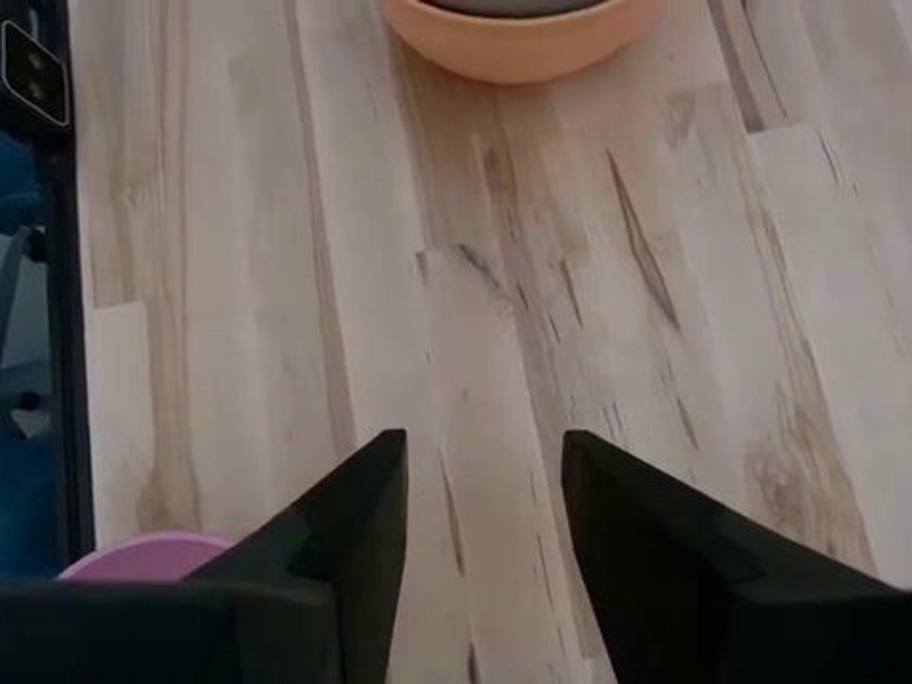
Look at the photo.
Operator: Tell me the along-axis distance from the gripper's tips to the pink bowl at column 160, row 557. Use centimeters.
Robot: 9.9
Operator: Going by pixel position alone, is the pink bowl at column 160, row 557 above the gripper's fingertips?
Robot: no
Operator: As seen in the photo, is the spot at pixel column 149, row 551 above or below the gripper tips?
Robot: below
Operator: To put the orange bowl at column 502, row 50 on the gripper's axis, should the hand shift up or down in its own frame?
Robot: up
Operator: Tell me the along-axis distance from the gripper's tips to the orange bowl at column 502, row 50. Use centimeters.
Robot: 19.4
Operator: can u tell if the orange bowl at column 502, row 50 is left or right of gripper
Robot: right
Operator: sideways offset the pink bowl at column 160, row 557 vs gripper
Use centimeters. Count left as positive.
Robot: 11.5
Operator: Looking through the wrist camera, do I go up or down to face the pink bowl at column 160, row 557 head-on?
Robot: down
